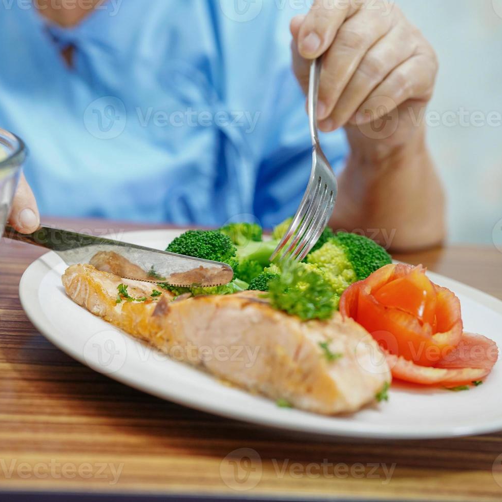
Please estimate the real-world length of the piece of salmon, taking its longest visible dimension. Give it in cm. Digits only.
15.7
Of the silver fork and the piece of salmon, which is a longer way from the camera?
silver fork
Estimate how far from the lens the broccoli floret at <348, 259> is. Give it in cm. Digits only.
50.7
